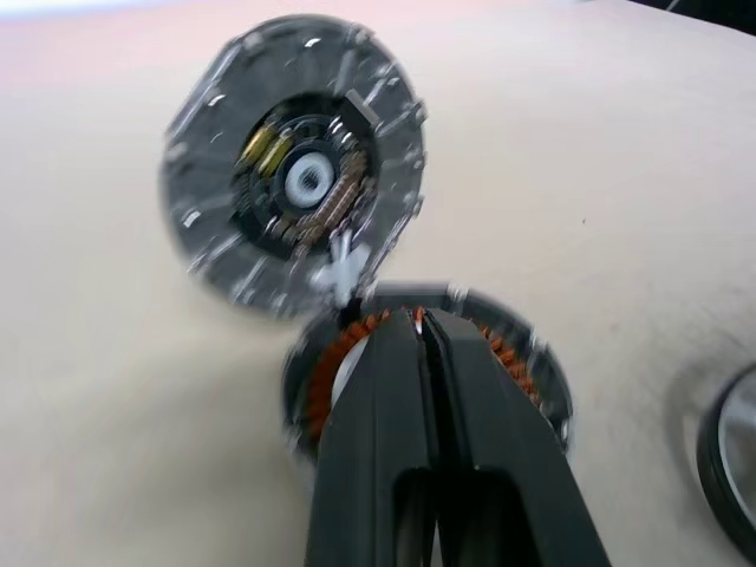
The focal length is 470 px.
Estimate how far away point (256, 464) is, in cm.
15.7
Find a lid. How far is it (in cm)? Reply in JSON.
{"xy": [295, 160], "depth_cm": 14.7}
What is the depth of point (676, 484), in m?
0.156
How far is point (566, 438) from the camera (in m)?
0.140
